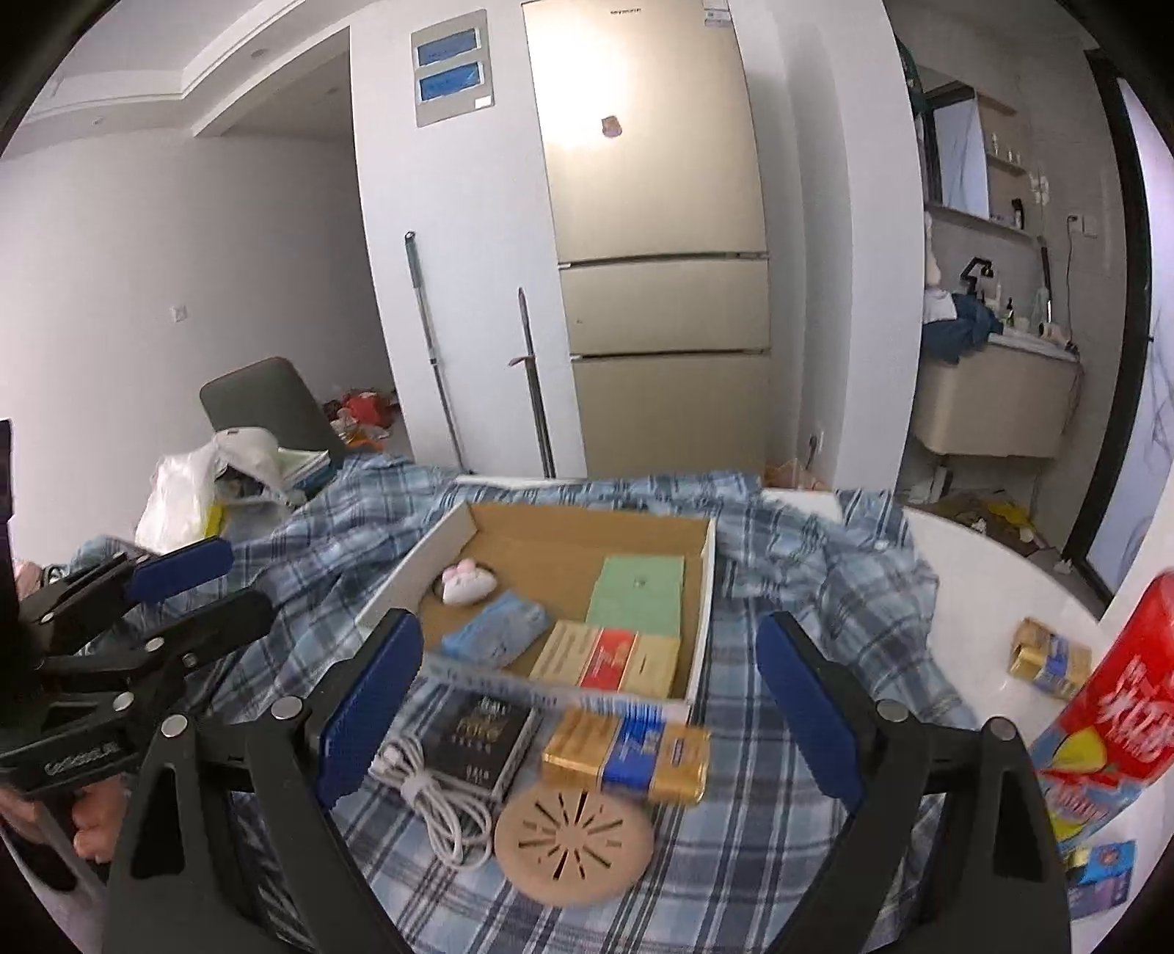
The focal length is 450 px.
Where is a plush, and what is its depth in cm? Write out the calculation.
Location: (466, 579)
Edges: (440, 599), (489, 570)
Apparent size = √((489 - 440)² + (599 - 570)²) = 57 px
Actual size ≈ 4.7 cm
Distance = focal length · actual size / apparent size = 450 · 4.7 / 57 = 37.1 cm
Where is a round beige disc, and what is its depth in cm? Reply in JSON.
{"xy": [574, 837], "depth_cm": 17.8}
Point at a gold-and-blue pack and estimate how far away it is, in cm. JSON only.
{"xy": [631, 748], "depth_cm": 21.3}
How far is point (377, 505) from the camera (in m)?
0.484
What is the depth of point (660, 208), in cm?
91.4
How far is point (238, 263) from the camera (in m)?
1.916
